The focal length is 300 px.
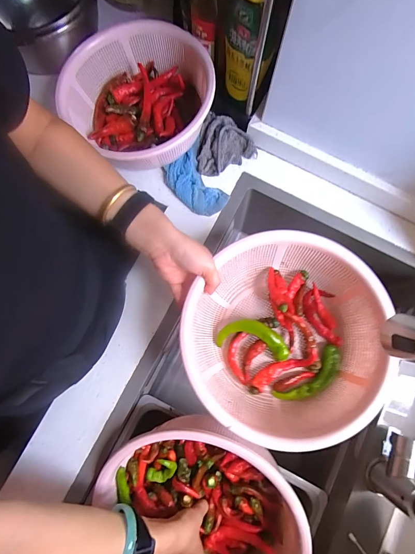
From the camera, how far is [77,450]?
461 mm

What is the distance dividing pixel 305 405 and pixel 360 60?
1.568ft

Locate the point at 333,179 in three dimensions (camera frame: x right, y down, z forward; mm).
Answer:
(226, -174, 539)

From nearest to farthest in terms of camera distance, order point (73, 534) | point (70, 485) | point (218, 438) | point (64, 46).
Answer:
point (73, 534) → point (218, 438) → point (70, 485) → point (64, 46)

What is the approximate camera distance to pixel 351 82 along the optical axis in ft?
1.41

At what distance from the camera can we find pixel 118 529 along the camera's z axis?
0.36 m

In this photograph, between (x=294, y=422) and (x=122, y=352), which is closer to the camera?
(x=294, y=422)

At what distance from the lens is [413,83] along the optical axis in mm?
400

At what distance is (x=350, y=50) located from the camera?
1.260 feet

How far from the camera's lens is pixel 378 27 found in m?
0.34

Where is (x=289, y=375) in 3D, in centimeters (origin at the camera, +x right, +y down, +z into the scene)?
(12.7, 15.2, 46.1)

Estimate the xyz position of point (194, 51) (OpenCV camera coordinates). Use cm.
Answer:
(-2.1, -35.7, 48.3)

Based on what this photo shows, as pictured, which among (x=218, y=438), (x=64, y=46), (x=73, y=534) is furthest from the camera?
(x=64, y=46)

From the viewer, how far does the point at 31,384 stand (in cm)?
37.2

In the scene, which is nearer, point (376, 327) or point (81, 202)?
point (81, 202)

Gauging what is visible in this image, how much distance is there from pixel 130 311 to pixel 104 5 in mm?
633

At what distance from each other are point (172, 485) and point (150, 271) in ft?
1.17

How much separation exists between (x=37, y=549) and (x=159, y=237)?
337 mm

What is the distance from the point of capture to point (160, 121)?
53.0 centimetres

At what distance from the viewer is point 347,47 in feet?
1.25

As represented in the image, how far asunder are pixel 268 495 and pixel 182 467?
143mm

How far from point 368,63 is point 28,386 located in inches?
23.40
